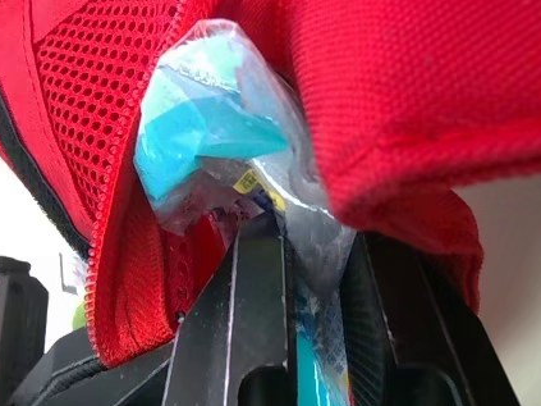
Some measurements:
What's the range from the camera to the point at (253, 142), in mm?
about 72 mm
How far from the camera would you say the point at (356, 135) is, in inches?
about 2.4 in
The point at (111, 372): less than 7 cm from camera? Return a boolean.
false
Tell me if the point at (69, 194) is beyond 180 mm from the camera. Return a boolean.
false
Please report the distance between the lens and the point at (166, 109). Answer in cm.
about 7.8 cm
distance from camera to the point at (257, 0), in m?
about 0.080 m
